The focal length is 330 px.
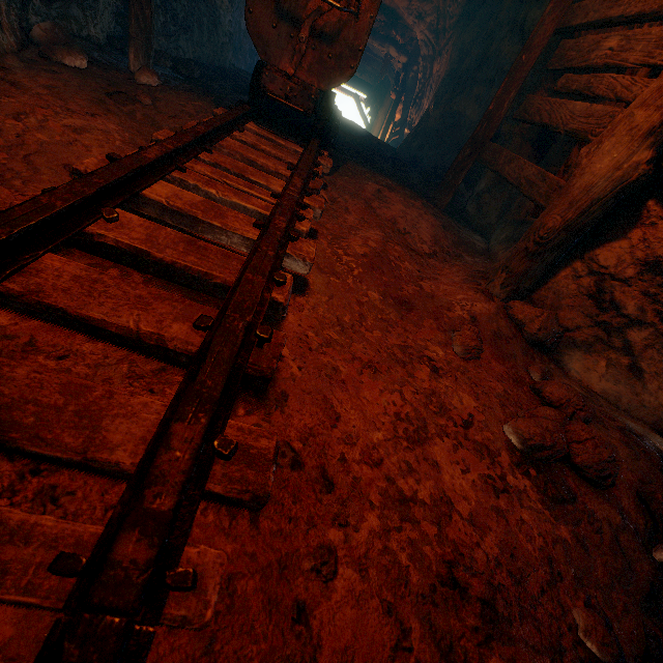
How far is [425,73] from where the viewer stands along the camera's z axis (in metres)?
9.79

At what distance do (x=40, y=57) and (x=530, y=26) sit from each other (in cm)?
649

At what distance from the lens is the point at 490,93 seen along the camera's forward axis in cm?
586

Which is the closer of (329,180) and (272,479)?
(272,479)

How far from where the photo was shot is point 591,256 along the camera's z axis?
231 cm

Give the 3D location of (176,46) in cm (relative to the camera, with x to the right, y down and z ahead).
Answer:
(-264, -487, 565)

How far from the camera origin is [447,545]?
3.41ft

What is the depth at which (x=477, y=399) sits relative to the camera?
1710mm

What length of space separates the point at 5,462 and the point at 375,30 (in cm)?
1376

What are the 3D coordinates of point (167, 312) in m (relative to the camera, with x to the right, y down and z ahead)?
(-0.55, -0.06, 1.10)

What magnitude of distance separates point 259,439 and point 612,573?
1.48 metres

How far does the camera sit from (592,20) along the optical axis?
3023 millimetres

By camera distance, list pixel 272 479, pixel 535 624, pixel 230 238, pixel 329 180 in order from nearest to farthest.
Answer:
pixel 272 479
pixel 535 624
pixel 230 238
pixel 329 180

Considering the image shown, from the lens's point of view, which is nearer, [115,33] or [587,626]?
[587,626]

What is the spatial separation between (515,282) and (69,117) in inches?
132

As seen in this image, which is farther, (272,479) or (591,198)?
(591,198)

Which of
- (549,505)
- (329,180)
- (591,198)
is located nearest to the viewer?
(549,505)

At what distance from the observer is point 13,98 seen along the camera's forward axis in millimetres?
2076

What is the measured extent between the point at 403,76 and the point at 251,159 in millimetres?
11455

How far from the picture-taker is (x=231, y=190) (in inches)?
77.3

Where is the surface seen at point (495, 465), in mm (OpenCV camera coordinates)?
(703, 574, 1419)

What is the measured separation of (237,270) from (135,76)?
363cm

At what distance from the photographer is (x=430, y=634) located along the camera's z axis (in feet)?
2.67
